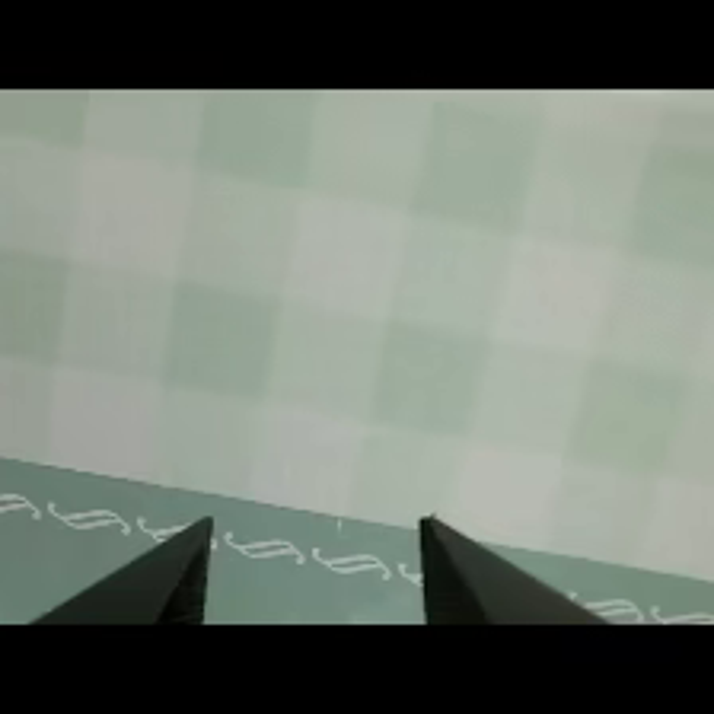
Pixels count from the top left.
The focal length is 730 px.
[request] Tell me the distance from the viewpoint to the surface at 113,199. Give it in m.
[reply] 0.272
[request] How distant is the surface at 495,460 from the surface at 326,310 (m)?
[reply] 0.091
[request] Could you estimate how far the surface at 231,250 is from the camera (m)?
[reply] 0.276
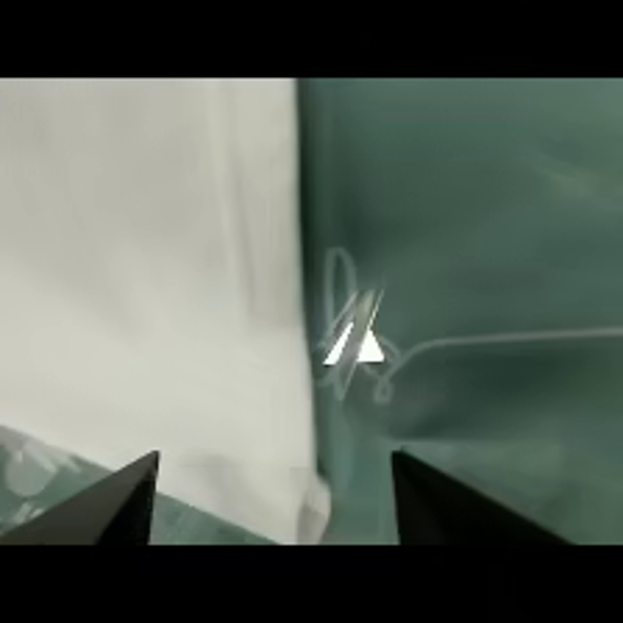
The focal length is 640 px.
[request] Tell me the distance from the viewpoint to the surface at 510,335. Give it in m.
[reply] 0.137
[request] How distant is the surface at 29,293 from the surface at 326,240 (m)?
[reply] 0.113
[request] Could you estimate how far the surface at 137,324 is from the camera (m)?
[reply] 0.195
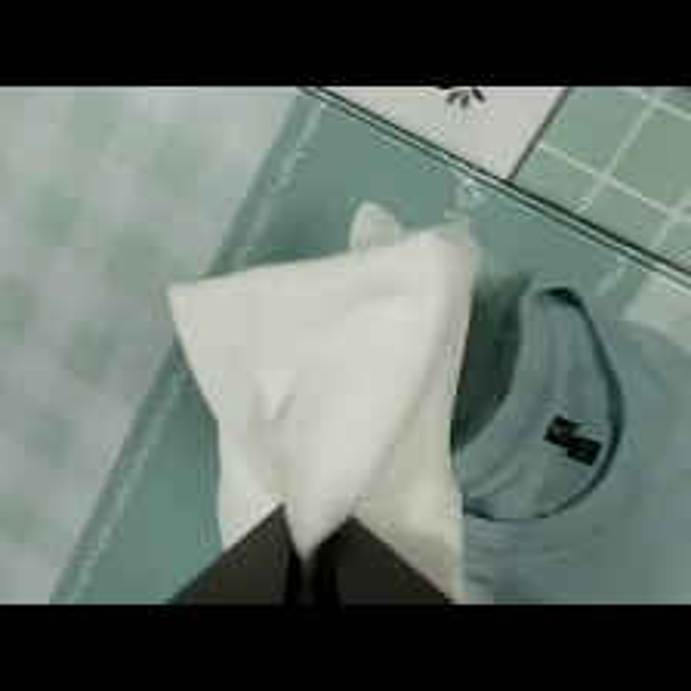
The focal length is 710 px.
[request] Tell me the distance from the viewpoint to the surface at 658,328. Give it in m.
[reply] 0.446
[request] How distant is the surface at 433,161 from the surface at 433,174 (m)?
[reply] 0.008
[request] Could you estimate how far the surface at 590,387 is from the camera (m)?
[reply] 0.456
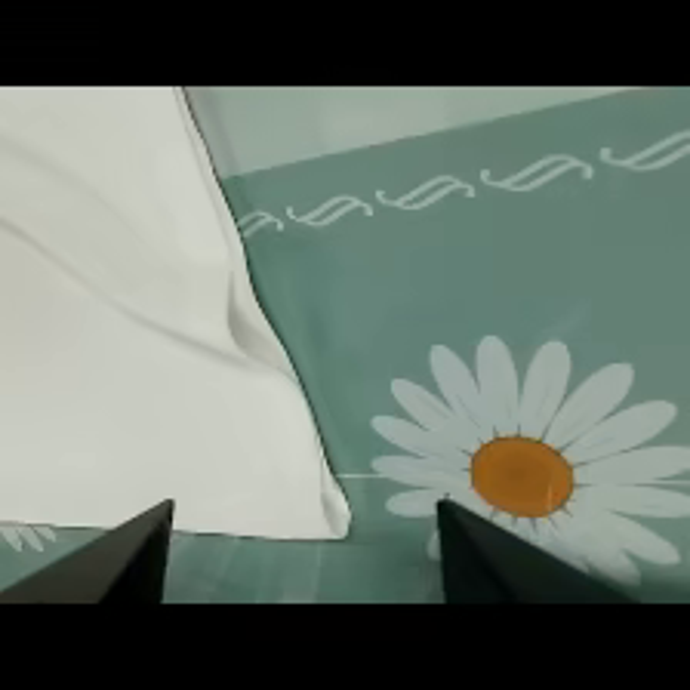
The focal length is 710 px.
[request] Tell me the distance from the viewpoint to the surface at 549,192. Give it in m.
[reply] 0.227
[request] How distant is the surface at 611,155 from the surface at 152,281 (m)?
[reply] 0.185
[request] Could you estimate how far the surface at 454,472 is from the camera (m)?
[reply] 0.296
